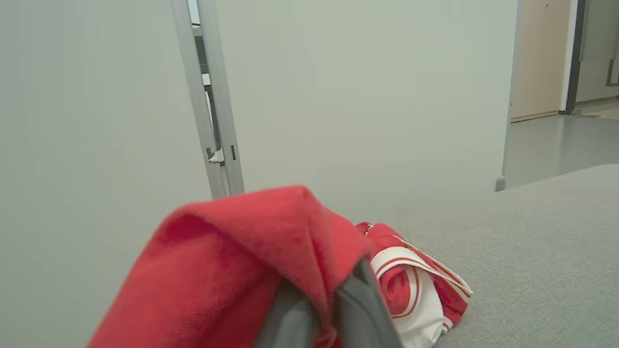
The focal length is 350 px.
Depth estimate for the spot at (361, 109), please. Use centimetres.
~96.6 cm
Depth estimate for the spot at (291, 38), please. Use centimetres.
~84.5 cm
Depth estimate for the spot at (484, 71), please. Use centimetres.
~111.4 cm
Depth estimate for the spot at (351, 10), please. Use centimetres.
~89.0 cm
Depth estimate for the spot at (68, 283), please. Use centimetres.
~75.9 cm
